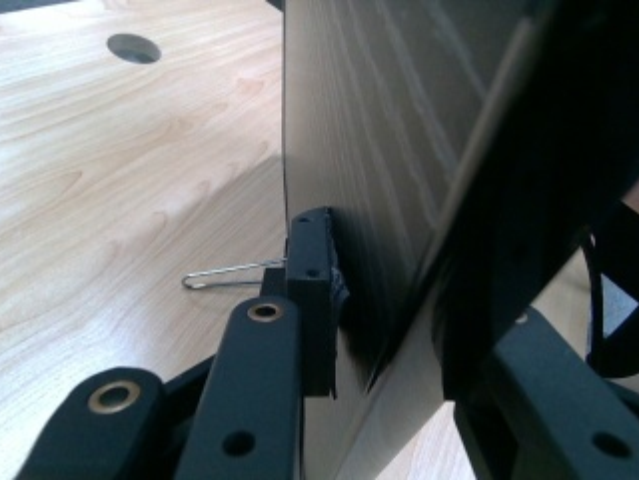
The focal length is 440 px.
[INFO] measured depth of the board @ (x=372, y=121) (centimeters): 8
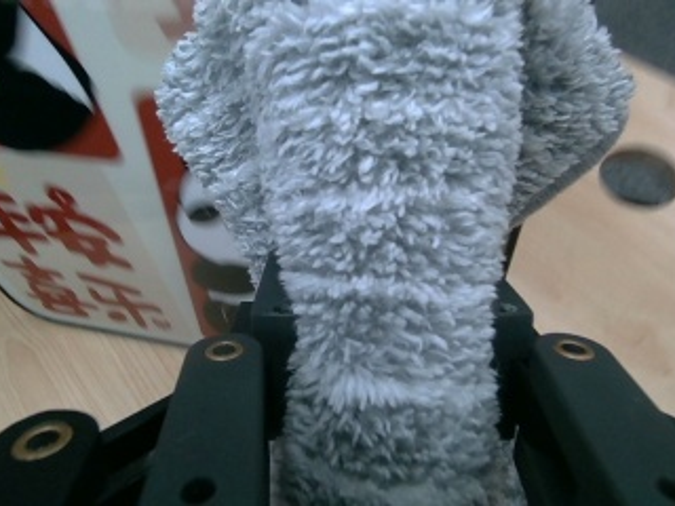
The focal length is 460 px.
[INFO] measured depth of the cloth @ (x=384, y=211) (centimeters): 7
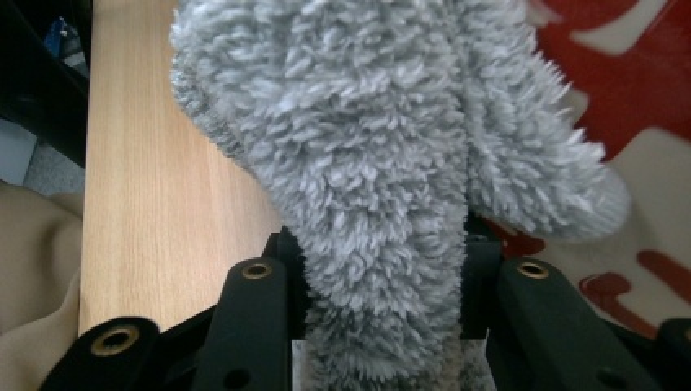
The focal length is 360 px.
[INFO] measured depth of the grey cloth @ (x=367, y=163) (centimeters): 7
